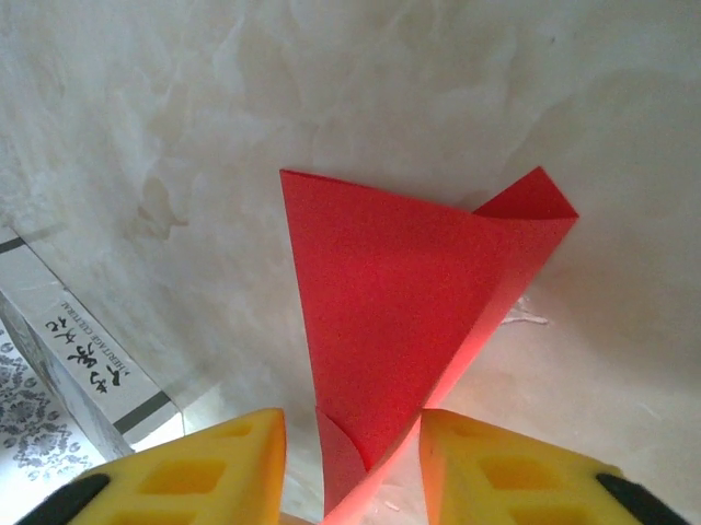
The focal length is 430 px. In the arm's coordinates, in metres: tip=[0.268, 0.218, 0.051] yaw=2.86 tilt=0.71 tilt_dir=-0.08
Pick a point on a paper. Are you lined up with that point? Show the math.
Paper: pixel (394, 296)
Going straight down, the gripper lands at: (431, 347)
Offset right in the image ≈ -0.014 m
Offset up in the image ≈ 0.009 m
Image right, in the arm's axes = (cos(yaw), sin(yaw)) = (cos(2.86), sin(2.86)) = (-0.961, 0.278)
Image up, in the arm's axes = (-sin(yaw), cos(yaw)) = (-0.278, -0.961)
Move = offset right * image right + offset up * image up = -0.014 * (-0.961, 0.278) + 0.009 * (-0.278, -0.961) = (0.011, -0.013) m
New position = tip + move = (0.268, 0.218) + (0.011, -0.013) = (0.279, 0.205) m
Distance to move = sqrt(0.011^2 + (-0.013)^2) = 0.017 m
Lined up (within 0.02 m)? 0.017 < 0.02, so yes
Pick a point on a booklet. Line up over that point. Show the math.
Booklet: pixel (77, 362)
Going straight down, the gripper lands at: (431, 347)
Offset right in the image ≈ -0.282 m
Offset up in the image ≈ -0.165 m
Image right, in the arm's axes = (cos(yaw), sin(yaw)) = (cos(2.86), sin(2.86)) = (-0.961, 0.278)
Image up, in the arm's axes = (-sin(yaw), cos(yaw)) = (-0.278, -0.961)
Move = offset right * image right + offset up * image up = -0.282 * (-0.961, 0.278) + (-0.165) * (-0.278, -0.961) = (0.317, 0.080) m
New position = tip + move = (0.268, 0.218) + (0.317, 0.080) = (0.585, 0.298) m
Distance to move = sqrt(0.317^2 + 0.080^2) = 0.327 m
Lined up before the move (within 0.02 m)? 0.327 >= 0.02, so no
